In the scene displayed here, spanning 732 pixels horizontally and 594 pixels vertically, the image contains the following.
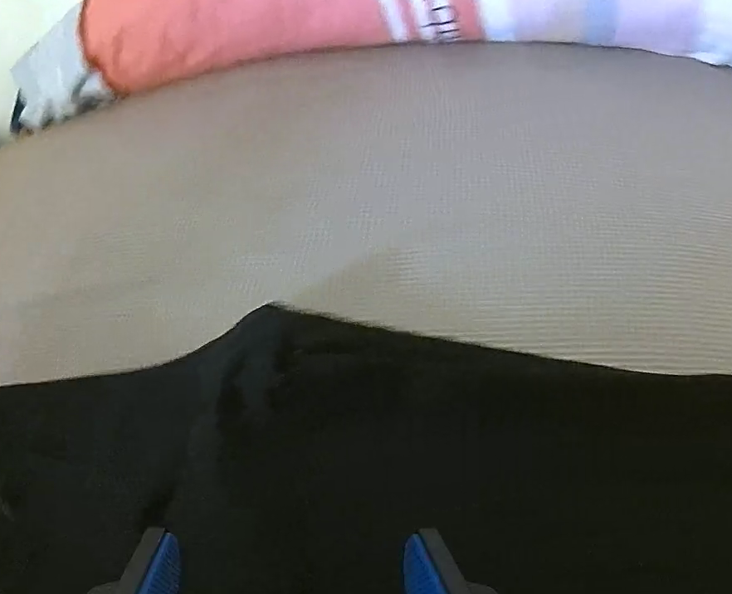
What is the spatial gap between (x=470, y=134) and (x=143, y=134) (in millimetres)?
278

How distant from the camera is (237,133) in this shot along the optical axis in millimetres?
375

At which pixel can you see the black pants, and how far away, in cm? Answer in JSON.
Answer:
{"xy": [378, 509], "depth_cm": 18.7}

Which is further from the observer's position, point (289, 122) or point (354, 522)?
point (289, 122)

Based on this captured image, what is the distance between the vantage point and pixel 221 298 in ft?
0.901

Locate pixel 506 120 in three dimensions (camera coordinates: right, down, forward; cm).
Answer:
(9.8, -12.3, 32.9)

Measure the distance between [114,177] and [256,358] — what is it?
262 mm

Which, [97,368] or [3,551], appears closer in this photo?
[3,551]

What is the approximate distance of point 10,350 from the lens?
11.41 inches

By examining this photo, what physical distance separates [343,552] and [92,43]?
511 millimetres

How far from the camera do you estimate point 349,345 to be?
22.0cm

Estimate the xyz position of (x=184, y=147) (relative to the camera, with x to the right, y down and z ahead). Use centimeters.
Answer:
(-13.9, -12.5, 38.2)

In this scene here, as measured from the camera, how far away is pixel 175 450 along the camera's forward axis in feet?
0.698

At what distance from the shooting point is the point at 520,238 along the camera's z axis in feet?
0.866

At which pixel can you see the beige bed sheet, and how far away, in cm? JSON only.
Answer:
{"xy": [378, 177], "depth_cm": 31.1}

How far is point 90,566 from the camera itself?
181mm

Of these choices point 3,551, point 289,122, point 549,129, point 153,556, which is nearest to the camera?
point 153,556

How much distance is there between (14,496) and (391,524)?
190 millimetres

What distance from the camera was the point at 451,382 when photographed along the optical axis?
0.700 ft
